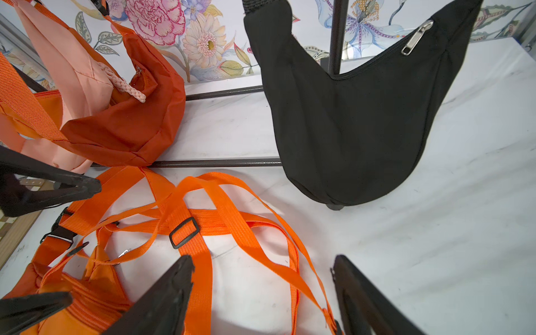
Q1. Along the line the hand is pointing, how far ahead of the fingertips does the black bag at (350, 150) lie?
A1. 15.5 cm from the fingertips.

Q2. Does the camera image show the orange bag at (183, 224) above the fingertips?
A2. Yes.

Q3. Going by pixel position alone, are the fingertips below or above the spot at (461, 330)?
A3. In the image, the fingertips are above the spot at (461, 330).

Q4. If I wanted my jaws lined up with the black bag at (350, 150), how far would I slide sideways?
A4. Looks like 11.0 cm right.

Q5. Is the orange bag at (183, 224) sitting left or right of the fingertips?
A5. Confirmed: left.

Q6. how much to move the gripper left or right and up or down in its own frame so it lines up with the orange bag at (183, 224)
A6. It's 12.8 cm left and 13.1 cm down.

